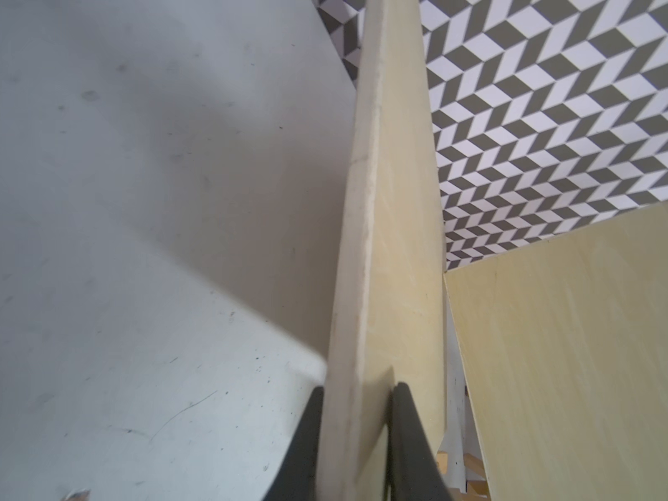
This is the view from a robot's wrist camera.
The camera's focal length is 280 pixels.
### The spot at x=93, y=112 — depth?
13.2 cm

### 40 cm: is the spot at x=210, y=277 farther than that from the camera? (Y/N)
N

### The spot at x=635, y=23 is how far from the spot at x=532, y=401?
36.3 cm

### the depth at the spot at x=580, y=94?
34.0 cm

